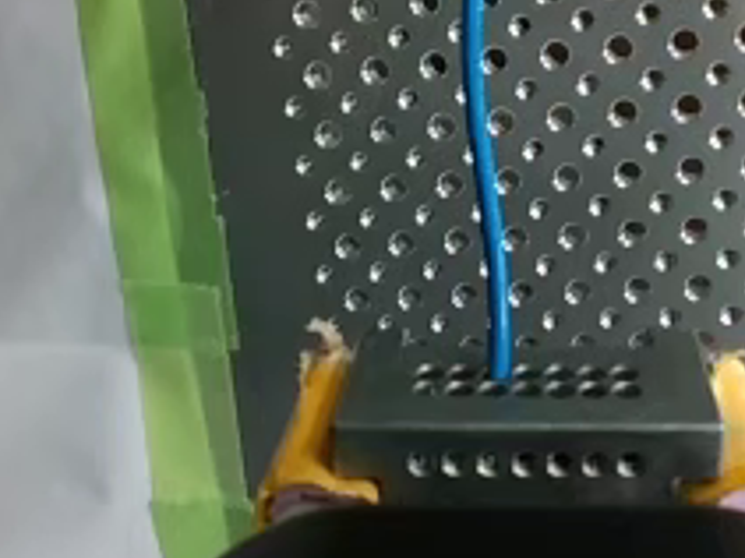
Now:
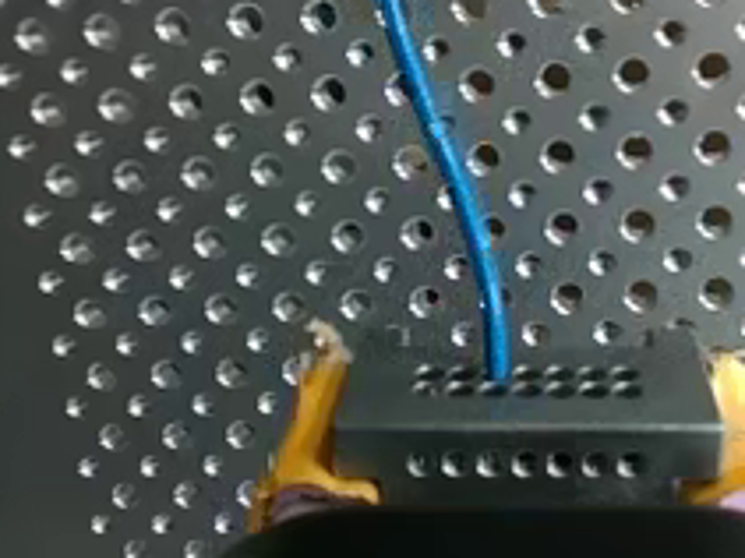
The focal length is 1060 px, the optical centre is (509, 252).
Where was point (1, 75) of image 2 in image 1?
[279, 47]
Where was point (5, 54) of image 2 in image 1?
[282, 29]
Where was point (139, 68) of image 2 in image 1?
[395, 38]
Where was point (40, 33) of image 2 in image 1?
[312, 11]
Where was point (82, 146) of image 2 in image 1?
[345, 105]
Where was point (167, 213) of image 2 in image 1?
[413, 161]
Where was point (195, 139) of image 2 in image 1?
[442, 100]
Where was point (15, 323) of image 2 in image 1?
[283, 255]
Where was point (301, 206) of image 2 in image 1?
[527, 151]
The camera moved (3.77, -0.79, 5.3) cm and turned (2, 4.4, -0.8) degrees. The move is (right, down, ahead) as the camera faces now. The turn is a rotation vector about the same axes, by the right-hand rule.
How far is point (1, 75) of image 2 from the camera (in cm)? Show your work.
Match in image 1: (279, 47)
Lens distortion: small
Corrected for the turn = (279, 47) rotated by (-2, -4.4, 0.8) degrees = (197, 78)
Shift in x = 197 − 1 = 196 px
Pixels from centre = 197 − 509 = -312 px
Depth = (focal length × move right − pixels from centre × move ahead) / shift = (1060 × 3.77 − (-312) × 5.3) / 196 = (3996.2 − (-1653.6)) / 196 = 5649.8 / 196 = 28.8 cm
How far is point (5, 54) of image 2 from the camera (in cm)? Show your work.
Match in image 1: (282, 29)
Lens distortion: small
Corrected for the turn = (282, 29) rotated by (-2, -4.4, 0.8) degrees = (200, 60)
Shift in x = 200 − 5 = 195 px
Pixels from centre = 200 − 509 = -309 px
Depth = (focal length × move right − pixels from centre × move ahead) / shift = (1060 × 3.77 − (-309) × 5.3) / 195 = (3996.2 − (-1637.7)) / 195 = 5633.9 / 195 = 28.9 cm
